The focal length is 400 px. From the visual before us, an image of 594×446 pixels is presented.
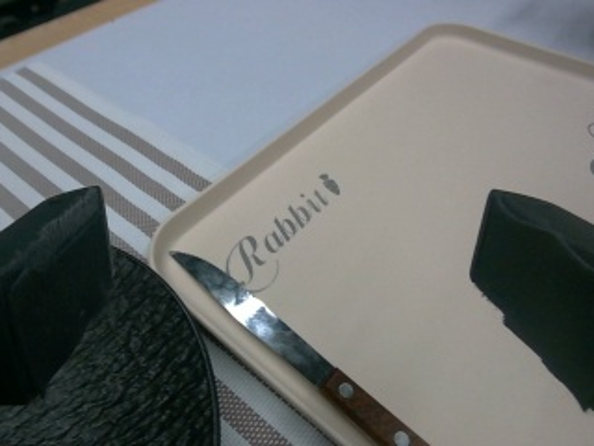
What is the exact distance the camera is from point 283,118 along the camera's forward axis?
0.314m

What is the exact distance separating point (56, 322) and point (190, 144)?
0.776 feet

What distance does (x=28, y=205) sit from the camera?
0.786ft

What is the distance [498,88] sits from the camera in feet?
1.165

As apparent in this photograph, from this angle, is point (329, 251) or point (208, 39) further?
point (208, 39)

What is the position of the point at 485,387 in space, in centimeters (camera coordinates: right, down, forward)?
(8.5, 7.4, 18.8)

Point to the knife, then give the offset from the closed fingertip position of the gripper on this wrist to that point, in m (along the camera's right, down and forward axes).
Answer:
[279,335], offset (-0.009, 0.052, 0.083)

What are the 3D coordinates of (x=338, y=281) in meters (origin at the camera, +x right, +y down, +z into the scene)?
(0.022, 0.031, 0.219)

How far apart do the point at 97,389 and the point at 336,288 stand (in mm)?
123

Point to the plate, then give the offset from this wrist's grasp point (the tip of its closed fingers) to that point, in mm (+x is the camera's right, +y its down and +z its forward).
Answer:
(138, 370), offset (-69, 62, 57)

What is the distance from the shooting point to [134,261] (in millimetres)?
195

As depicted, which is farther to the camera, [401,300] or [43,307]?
[401,300]

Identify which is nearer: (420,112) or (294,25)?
(420,112)

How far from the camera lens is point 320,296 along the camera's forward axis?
0.212 meters

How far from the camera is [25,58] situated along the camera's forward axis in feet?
1.181

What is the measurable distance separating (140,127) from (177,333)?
0.185 metres

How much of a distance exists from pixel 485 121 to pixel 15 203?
0.339m

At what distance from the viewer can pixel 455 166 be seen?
0.286m

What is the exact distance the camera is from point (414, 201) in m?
0.261
